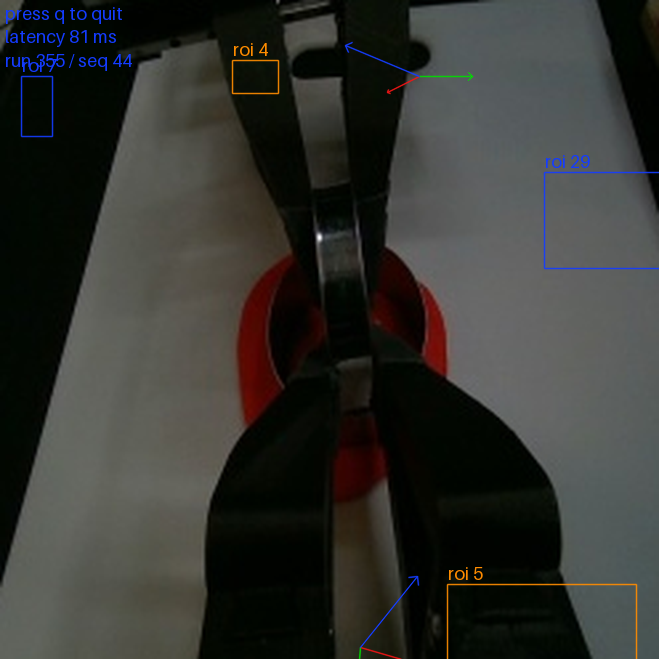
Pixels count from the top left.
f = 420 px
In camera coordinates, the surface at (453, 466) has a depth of 80 mm.
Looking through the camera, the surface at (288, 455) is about 86 mm away.
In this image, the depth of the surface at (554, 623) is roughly 65 mm.
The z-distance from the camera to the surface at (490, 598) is 68 mm.
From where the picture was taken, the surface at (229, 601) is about 69 mm away.
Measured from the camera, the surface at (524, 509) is 71 mm away.
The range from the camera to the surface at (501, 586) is 69 mm.
